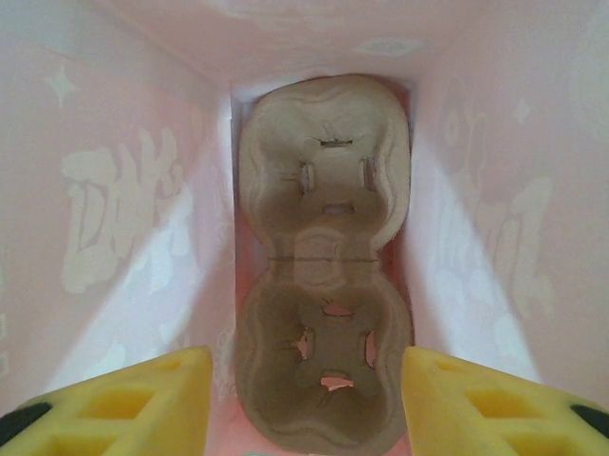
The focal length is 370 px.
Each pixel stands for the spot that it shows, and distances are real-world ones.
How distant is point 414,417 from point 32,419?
0.243ft

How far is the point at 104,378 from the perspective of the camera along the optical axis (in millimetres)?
73

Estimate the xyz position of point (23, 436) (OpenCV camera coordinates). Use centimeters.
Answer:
(-4.2, 3.2, 5.7)

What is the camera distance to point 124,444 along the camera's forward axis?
0.180 ft

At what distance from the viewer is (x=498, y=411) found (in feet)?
0.239

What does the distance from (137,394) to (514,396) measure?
0.235 ft

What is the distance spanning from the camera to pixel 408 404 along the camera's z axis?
0.089 meters

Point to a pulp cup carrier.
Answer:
[323, 286]

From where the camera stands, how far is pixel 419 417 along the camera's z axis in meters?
0.081

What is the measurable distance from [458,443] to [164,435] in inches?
1.96

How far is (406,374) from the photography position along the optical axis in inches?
3.57

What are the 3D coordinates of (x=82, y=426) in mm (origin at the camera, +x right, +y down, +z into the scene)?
(-35, 31, 59)

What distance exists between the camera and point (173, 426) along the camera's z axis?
6.8cm

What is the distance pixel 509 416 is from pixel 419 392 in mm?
17

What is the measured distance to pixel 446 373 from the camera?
75 millimetres
